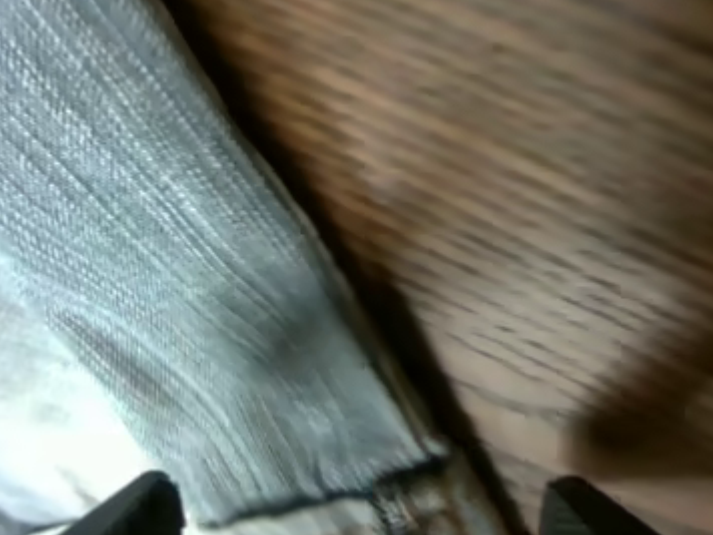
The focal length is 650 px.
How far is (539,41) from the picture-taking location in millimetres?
71

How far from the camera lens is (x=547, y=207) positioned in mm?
81

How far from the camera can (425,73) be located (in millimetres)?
79

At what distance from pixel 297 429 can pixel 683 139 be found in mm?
73

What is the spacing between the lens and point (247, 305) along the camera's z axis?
10.1 centimetres

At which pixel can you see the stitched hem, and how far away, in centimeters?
(323, 485), 11.3 centimeters

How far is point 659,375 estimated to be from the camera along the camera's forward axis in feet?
0.280

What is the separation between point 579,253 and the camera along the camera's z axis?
0.082 metres

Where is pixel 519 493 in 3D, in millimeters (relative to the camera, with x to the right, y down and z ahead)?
(27, 38, 107)

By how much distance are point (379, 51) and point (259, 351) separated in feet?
0.166

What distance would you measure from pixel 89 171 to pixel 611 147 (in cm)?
7.2

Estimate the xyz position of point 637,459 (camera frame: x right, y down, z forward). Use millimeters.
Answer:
(41, 28, 94)

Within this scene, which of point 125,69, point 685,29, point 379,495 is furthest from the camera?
point 379,495

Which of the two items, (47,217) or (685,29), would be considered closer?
(685,29)

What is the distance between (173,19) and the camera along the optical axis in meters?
0.089

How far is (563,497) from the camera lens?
8.5 centimetres

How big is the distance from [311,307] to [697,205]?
0.176 feet
